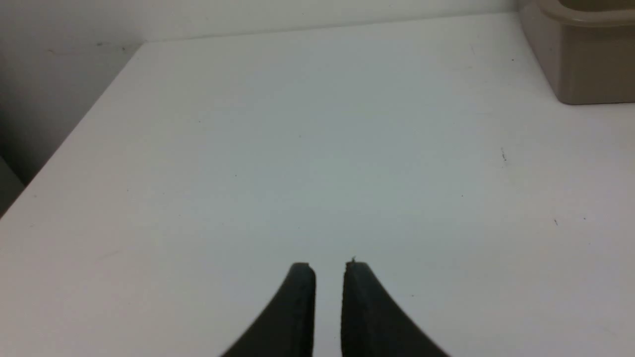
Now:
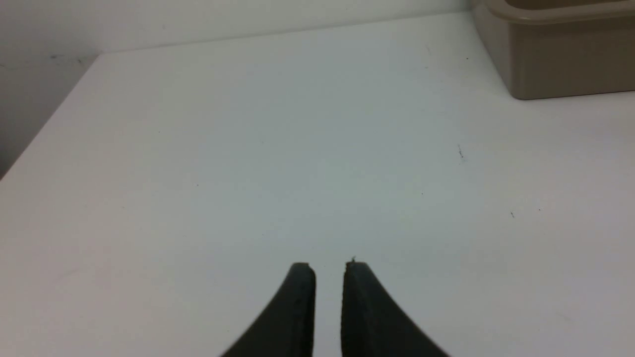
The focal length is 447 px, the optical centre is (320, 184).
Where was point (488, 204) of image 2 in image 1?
[530, 211]
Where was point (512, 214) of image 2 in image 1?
[554, 222]
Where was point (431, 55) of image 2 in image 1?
[474, 55]
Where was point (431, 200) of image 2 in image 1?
[469, 203]
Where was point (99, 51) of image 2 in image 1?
[143, 40]
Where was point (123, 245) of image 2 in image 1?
[159, 230]
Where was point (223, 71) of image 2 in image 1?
[263, 64]
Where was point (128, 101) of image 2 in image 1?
[170, 90]
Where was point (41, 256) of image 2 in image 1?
[81, 236]
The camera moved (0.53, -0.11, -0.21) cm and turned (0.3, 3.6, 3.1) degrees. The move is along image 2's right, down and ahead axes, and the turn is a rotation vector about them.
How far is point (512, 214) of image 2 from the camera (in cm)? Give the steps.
In image 1: (554, 222)
Lens distortion: small
With the camera's turn undone = (554, 222) rotated by (-0.3, -3.6, -3.1) degrees = (521, 212)
Disparity in x = 521 - 512 = 9 px, too small to triangulate
Depth by eye ≈ 30.1 cm
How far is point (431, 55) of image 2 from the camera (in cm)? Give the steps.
In image 1: (474, 55)
Lens distortion: small
With the camera's turn undone = (474, 55) rotated by (-0.3, -3.6, -3.1) degrees = (436, 53)
Disparity in x = 436 - 431 = 5 px, too small to triangulate
Depth by eye ≈ 48.0 cm
